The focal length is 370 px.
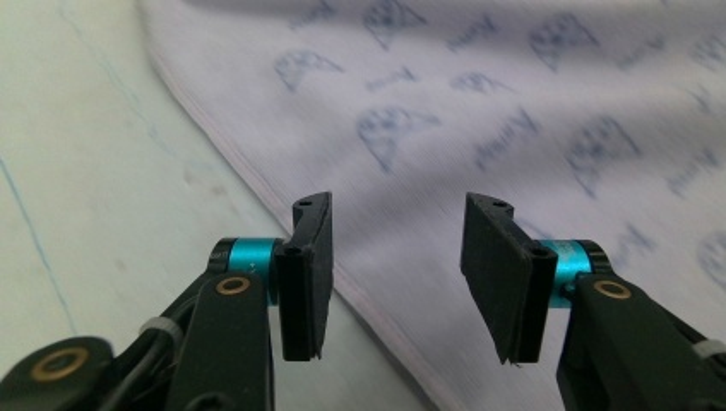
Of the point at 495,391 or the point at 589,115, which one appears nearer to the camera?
the point at 495,391

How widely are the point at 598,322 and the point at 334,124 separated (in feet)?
0.389

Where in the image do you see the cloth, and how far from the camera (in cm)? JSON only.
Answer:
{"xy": [478, 110], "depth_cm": 15.2}

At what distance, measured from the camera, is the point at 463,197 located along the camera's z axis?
0.127 metres

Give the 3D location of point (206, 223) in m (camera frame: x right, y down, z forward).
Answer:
(-0.057, 0.006, 0.134)

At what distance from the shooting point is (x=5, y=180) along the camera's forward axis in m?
0.144

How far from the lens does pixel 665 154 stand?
0.463 ft

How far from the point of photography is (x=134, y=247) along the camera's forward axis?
0.426 feet

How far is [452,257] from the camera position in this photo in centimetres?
12.8

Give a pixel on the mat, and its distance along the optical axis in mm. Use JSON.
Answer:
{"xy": [95, 197], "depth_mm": 140}

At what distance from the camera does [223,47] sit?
18.2cm

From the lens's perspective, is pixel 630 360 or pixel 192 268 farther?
pixel 192 268

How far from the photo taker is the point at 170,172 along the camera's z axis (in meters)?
0.145

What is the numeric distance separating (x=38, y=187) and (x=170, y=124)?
5.4cm

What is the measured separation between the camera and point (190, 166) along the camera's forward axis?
0.146 meters

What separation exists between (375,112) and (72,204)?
12.1cm

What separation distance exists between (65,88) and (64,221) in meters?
0.074

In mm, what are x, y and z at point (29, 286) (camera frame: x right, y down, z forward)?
(-111, 27, 123)
